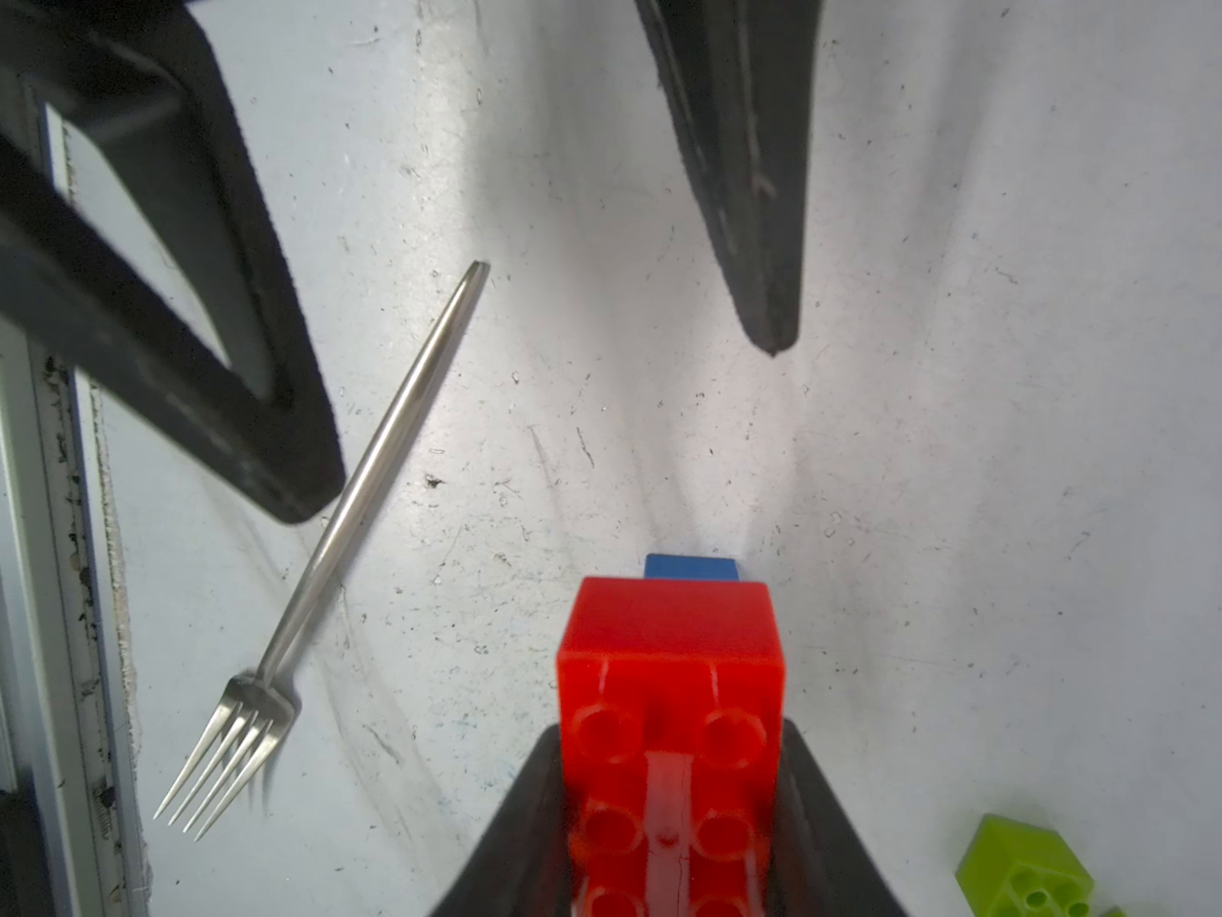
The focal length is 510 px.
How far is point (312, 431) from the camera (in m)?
0.076
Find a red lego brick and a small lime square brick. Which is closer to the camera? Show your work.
Red lego brick: at (703, 845), depth ≈ 6.9 cm
Small lime square brick: at (1019, 873), depth ≈ 18.9 cm
Depths: 6.9 < 18.9
Answer: red lego brick
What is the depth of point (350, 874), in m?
0.219
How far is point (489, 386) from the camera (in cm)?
16.8
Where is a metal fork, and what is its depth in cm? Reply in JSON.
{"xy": [250, 720], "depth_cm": 19.7}
